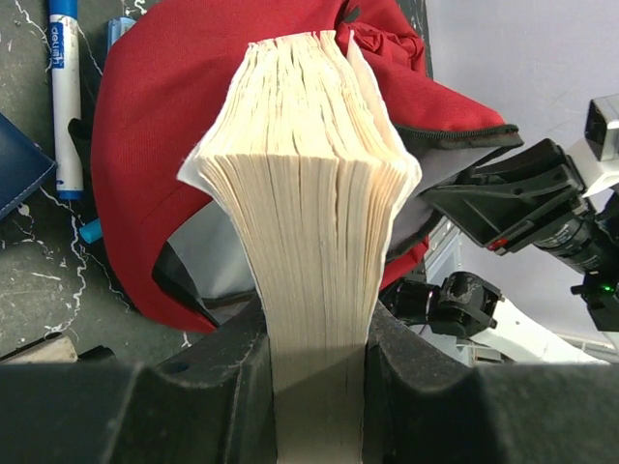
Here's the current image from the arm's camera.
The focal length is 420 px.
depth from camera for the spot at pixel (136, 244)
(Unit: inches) 8.8 inches
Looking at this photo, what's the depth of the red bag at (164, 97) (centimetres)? 22.3 centimetres
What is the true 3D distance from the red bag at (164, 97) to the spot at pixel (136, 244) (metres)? 0.079 metres
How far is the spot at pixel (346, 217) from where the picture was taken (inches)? 3.4 inches
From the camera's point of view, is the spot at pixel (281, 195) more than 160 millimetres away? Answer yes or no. no
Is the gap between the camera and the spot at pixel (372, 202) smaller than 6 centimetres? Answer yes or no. no
